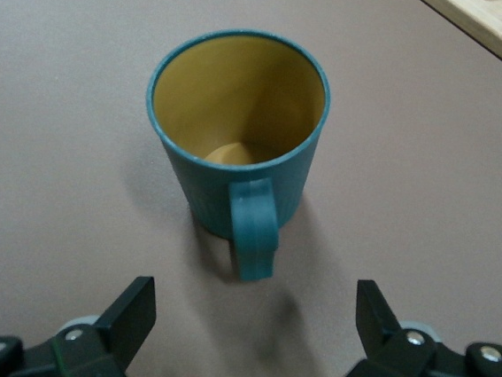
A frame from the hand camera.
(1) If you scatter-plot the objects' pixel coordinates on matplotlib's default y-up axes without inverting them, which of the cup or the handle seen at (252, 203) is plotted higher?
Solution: The handle
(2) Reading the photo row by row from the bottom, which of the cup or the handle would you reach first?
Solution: The handle
